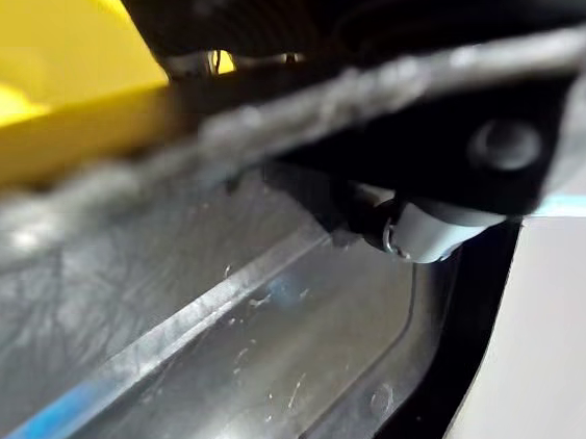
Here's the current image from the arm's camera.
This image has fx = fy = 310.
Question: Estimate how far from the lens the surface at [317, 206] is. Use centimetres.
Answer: 12.3 centimetres

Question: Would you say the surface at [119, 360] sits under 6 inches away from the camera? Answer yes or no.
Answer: Yes

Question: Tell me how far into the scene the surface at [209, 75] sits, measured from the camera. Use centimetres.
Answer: 7.3 centimetres

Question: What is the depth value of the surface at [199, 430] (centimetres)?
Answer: 9.5 centimetres

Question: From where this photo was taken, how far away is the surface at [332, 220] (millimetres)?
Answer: 123 millimetres

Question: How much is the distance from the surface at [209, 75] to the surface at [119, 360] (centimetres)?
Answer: 7.3 centimetres

